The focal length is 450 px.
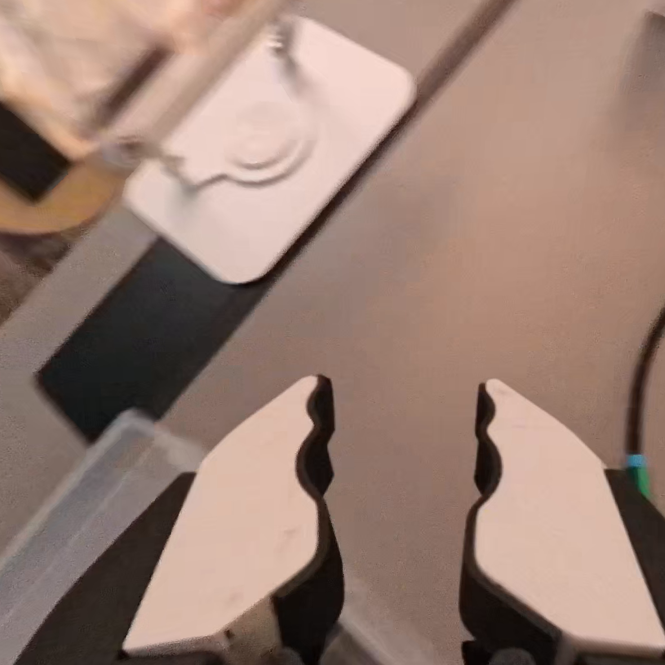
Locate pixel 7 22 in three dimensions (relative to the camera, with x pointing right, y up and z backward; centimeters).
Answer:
(-12.4, 11.8, -23.4)

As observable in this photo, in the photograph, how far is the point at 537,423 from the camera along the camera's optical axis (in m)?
0.099

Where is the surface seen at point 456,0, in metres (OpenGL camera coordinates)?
(0.110, 0.266, -0.419)

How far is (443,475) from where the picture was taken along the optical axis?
27.7 cm

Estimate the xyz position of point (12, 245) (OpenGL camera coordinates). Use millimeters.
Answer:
(-944, 228, -1655)

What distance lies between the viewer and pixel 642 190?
30.4 centimetres

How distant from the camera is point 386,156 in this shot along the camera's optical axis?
1.265 feet

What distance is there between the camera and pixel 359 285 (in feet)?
1.152

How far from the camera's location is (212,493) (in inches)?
3.40

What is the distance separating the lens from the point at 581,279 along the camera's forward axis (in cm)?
29.5

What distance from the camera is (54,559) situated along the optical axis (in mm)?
262

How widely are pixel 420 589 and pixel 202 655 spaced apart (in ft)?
0.796

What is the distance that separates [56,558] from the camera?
26.3 cm
